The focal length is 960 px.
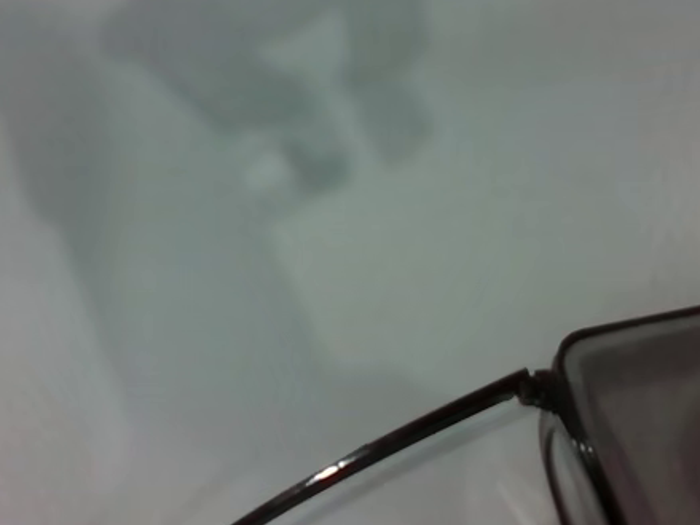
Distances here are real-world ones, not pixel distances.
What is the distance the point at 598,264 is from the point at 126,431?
0.12 meters

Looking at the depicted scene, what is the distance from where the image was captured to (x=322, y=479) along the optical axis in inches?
9.24

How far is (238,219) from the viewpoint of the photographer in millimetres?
258

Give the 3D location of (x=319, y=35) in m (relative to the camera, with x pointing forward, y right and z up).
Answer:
(0.274, -0.009, 0.065)

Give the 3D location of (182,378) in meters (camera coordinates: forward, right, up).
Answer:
(0.245, -0.042, -0.029)

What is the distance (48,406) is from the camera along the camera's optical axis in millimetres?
245

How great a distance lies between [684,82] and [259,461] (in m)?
0.15

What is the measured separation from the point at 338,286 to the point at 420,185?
0.115ft

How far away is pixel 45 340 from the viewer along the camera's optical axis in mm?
250

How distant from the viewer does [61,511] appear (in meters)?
0.24

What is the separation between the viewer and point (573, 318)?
0.24 meters

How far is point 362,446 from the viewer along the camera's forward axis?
23.6cm

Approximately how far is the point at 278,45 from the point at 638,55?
10.0cm

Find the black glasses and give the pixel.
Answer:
(571, 404)

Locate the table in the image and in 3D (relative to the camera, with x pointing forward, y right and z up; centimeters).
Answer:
(142, 85), at (27.3, -5.9, 5.0)

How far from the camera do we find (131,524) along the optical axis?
23.5cm
